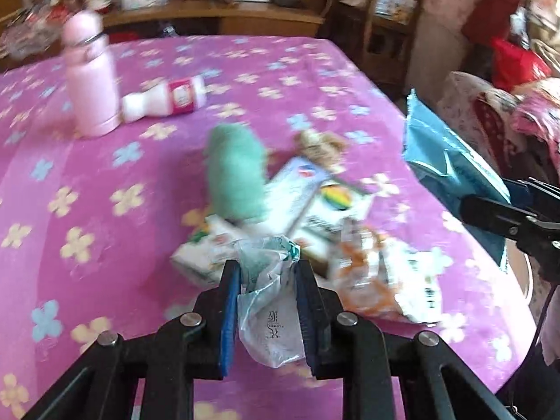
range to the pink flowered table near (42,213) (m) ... 0.230
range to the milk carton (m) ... 0.197
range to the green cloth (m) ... 0.239
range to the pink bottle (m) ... 0.262
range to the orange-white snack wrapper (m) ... 0.190
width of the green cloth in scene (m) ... 0.056
